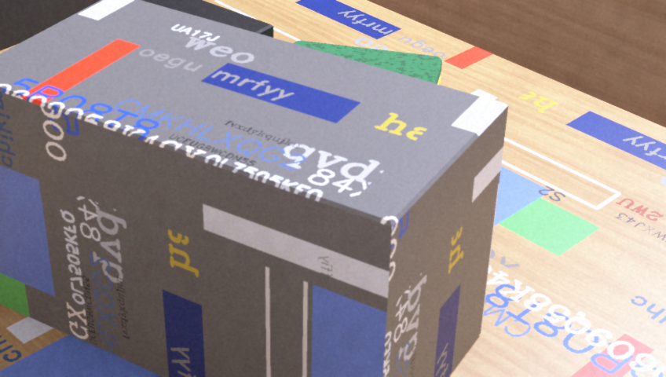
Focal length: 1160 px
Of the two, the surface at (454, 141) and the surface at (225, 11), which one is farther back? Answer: the surface at (225, 11)
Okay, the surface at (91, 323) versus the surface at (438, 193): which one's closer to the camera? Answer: the surface at (438, 193)
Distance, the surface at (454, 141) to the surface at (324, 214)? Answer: approx. 1.6 inches
